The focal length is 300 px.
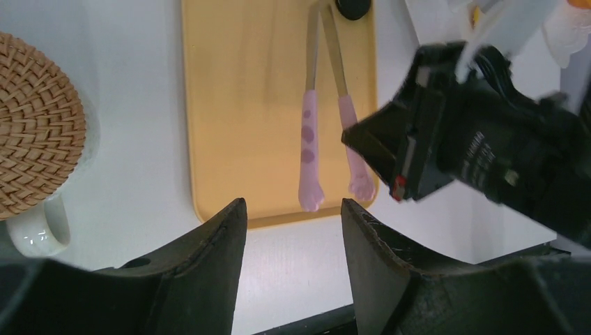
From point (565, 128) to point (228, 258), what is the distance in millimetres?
161

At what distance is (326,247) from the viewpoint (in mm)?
352

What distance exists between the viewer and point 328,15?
34.2 centimetres

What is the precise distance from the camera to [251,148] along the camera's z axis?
0.998 feet

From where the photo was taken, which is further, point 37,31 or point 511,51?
point 37,31

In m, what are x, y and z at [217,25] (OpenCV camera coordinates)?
(-0.075, -0.136, 0.284)

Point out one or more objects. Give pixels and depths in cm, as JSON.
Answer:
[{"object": "woven coaster", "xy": [34, 126], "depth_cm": 15.3}, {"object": "tan board", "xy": [244, 104], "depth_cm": 29.9}, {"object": "white mug", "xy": [34, 234], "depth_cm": 16.6}]

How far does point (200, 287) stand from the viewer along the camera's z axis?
75 millimetres

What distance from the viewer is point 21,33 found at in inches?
8.60

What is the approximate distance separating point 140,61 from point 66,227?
14.3 cm

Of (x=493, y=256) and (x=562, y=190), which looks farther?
(x=493, y=256)

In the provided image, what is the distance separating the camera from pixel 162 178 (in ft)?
0.874

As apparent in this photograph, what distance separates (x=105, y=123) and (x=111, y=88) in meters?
0.030

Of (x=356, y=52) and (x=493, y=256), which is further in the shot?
(x=493, y=256)

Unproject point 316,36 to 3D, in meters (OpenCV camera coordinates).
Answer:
(0.021, -0.148, 0.335)

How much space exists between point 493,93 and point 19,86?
0.829ft

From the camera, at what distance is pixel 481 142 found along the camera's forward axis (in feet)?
0.519

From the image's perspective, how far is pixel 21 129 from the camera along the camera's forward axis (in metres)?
0.150
